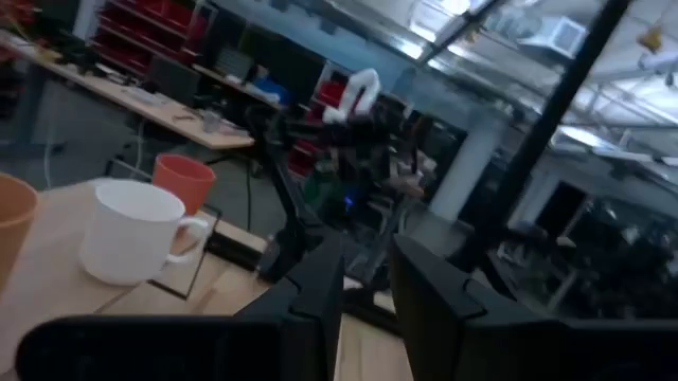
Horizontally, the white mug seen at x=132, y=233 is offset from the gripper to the left.
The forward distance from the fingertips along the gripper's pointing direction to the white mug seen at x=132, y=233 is 0.204 metres.
